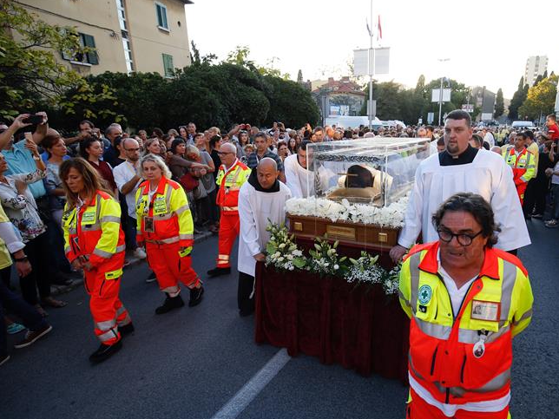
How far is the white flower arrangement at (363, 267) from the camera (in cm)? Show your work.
Edge pixels: (345, 273), (386, 273)
Actual span ≈ 35.5 cm
Span in the image = 386 - 345 = 41 px
Focal length ≈ 370 px
Depth = focal length · actual span / span in the image = 370 · 35.5 / 41 = 320.4 cm
